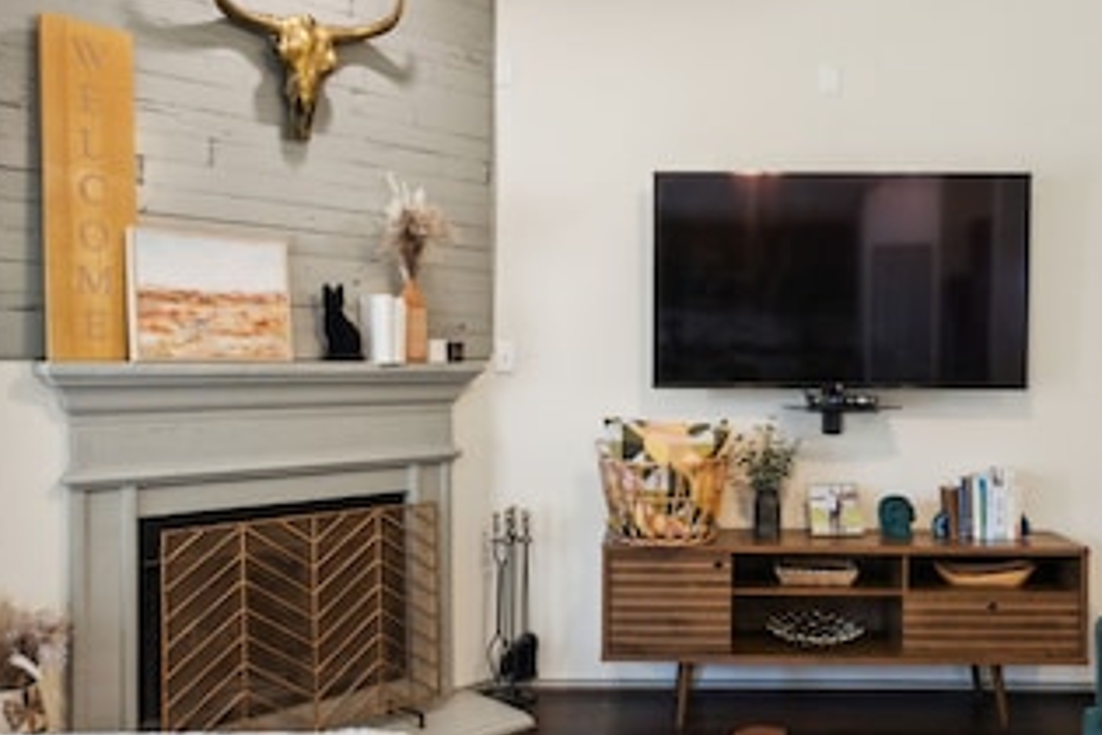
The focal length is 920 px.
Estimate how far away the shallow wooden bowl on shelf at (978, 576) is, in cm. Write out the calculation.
Edges: (935, 572), (1034, 571)
Real span ≈ 35.7 cm
Span in the image = sqrt((1034 - 935)^2 + (572 - 571)^2) = 99 px
Depth = focal length * real span / span in the image = 920 * 35.7 / 99 = 331.8 cm
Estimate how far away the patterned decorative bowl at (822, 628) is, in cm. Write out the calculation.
Edges: (764, 627), (866, 630)
Real span ≈ 37.7 cm
Span in the image = sqrt((866 - 764)^2 + (630 - 627)^2) = 102 px
Depth = focal length * real span / span in the image = 920 * 37.7 / 102 = 340.0 cm
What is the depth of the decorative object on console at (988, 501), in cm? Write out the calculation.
Edges: (936, 524), (1030, 524)
Real span ≈ 34.9 cm
Span in the image = 1030 - 936 = 94 px
Depth = focal length * real span / span in the image = 920 * 34.9 / 94 = 341.6 cm
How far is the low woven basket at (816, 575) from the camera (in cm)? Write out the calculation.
Edges: (774, 574), (858, 574)
Real span ≈ 30.6 cm
Span in the image = 858 - 774 = 84 px
Depth = focal length * real span / span in the image = 920 * 30.6 / 84 = 335.1 cm
